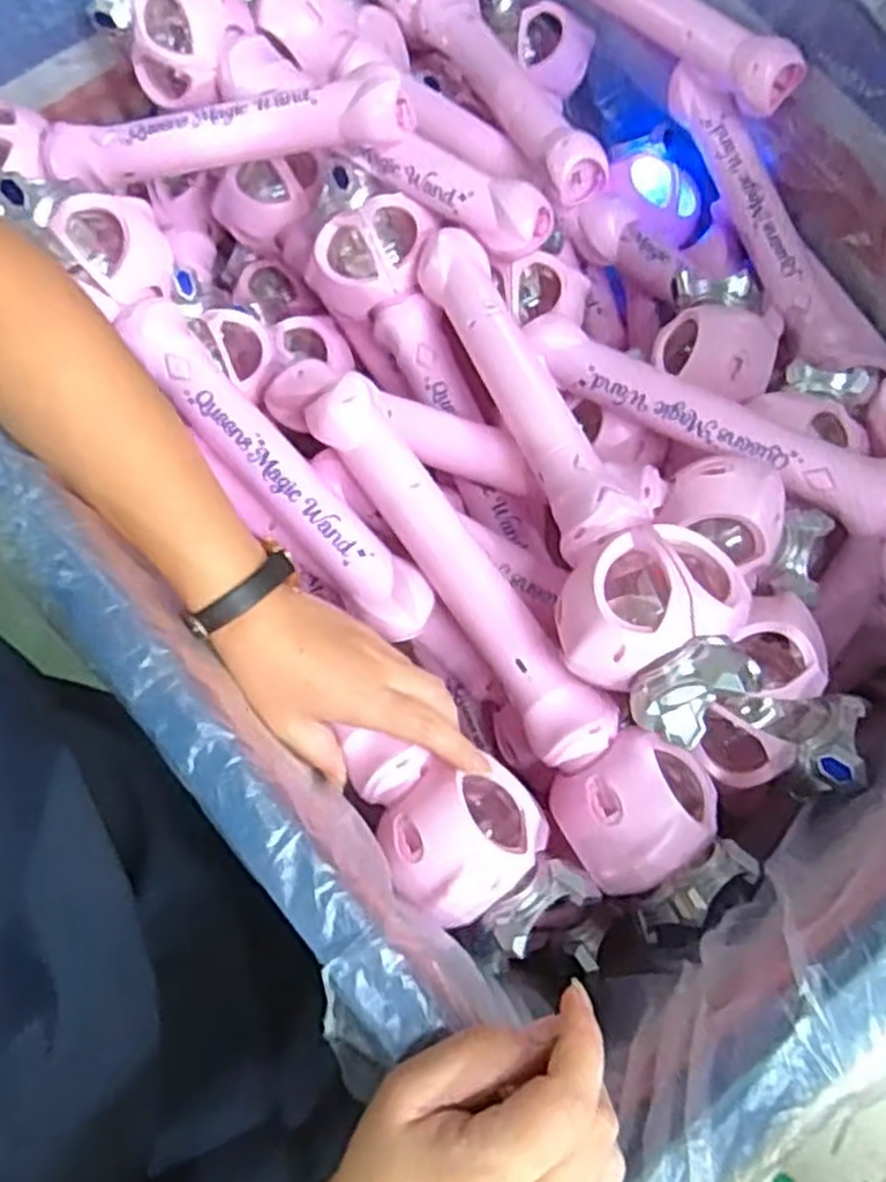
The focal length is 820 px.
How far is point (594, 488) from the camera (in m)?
0.46
